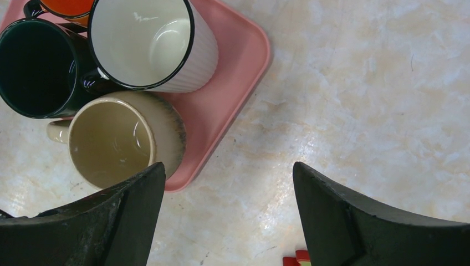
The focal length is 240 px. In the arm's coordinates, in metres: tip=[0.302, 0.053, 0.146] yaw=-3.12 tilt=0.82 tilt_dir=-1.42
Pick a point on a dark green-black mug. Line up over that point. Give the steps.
Dark green-black mug: at (47, 66)
Where the gripper would land: (246, 145)
Gap right in the image ≈ -0.204 m
Gap up in the image ≈ 0.084 m
Image right, in the arm's axes = (cos(yaw), sin(yaw)) = (cos(-3.12), sin(-3.12)) = (-1.000, -0.022)
Image up, in the arm's axes = (-sin(yaw), cos(yaw)) = (0.022, -1.000)
Move = gap right · image right + gap up · image up = -0.204 · (-1.000, -0.022) + 0.084 · (0.022, -1.000) = (0.206, -0.080) m
New position = tip + move = (0.302, 0.053) + (0.206, -0.080) = (0.508, -0.027) m
Length of the move = √(0.206² + (-0.080)²) = 0.221 m
Lined up before moving (within 0.02 m)? 0.221 ≥ 0.02, so no
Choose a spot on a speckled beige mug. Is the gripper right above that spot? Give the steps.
Speckled beige mug: at (123, 134)
Where the gripper would land: (246, 145)
Gap right in the image ≈ -0.127 m
Gap up in the image ≈ 0.014 m
Image right, in the arm's axes = (cos(yaw), sin(yaw)) = (cos(-3.12), sin(-3.12)) = (-1.000, -0.022)
Image up, in the arm's axes = (-sin(yaw), cos(yaw)) = (0.022, -1.000)
Move = gap right · image right + gap up · image up = -0.127 · (-1.000, -0.022) + 0.014 · (0.022, -1.000) = (0.127, -0.011) m
New position = tip + move = (0.302, 0.053) + (0.127, -0.011) = (0.429, 0.042) m
Length of the move = √(0.127² + (-0.011)²) = 0.127 m
Lined up (within 0.02 m)? 0.127 ≥ 0.02, so no
